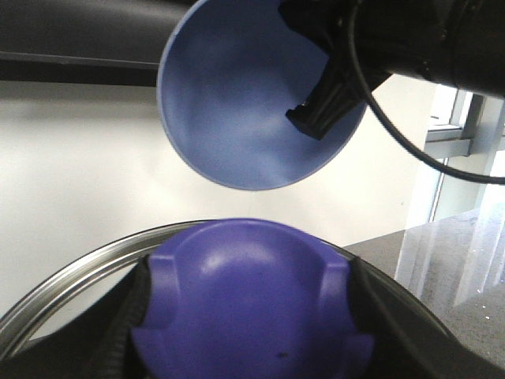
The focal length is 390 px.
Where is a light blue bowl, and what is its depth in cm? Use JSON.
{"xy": [235, 69], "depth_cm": 28.7}
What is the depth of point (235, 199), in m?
0.57
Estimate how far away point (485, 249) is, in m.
0.80
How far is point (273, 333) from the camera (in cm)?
9.7
